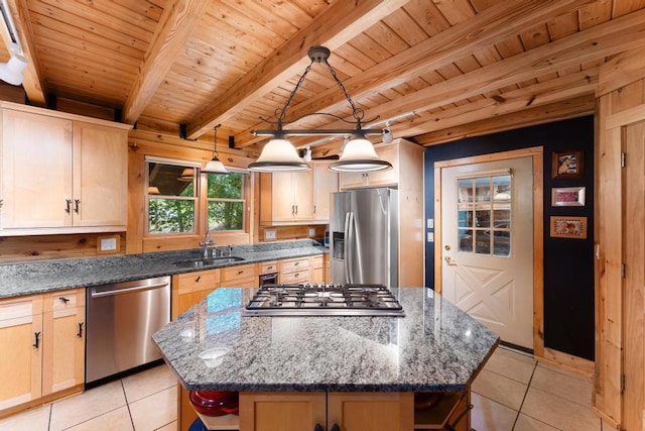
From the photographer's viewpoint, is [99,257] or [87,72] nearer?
[87,72]

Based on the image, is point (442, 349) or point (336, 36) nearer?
point (442, 349)

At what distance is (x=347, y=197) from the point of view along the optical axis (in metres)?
3.51

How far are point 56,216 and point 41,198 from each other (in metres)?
0.17

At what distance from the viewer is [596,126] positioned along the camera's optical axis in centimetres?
210

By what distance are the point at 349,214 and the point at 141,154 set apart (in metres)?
2.43

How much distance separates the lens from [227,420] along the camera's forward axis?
1096mm

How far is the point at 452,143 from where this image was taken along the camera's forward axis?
3.42 metres

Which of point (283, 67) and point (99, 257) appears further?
point (99, 257)

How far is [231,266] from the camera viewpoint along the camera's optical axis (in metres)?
3.10

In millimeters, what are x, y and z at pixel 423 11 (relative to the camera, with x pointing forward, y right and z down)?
(1469, 534, -1074)

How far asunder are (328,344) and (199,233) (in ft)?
9.00

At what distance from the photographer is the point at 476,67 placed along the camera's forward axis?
2.01 metres

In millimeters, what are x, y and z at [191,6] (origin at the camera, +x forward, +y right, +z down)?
(1257, -589, -942)

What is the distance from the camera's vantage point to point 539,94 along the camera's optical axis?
2328 mm

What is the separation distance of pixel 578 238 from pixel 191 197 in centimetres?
408

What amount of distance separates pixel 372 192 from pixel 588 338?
2.41 metres

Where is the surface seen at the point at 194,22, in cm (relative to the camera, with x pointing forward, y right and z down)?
(135, -62, -94)

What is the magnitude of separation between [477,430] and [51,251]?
3681 millimetres

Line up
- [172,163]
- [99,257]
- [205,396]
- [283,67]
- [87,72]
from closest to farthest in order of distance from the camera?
[205,396] → [283,67] → [87,72] → [99,257] → [172,163]

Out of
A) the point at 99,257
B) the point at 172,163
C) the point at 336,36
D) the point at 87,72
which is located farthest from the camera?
the point at 172,163

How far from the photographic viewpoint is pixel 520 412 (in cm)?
206

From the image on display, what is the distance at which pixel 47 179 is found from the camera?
88.9 inches
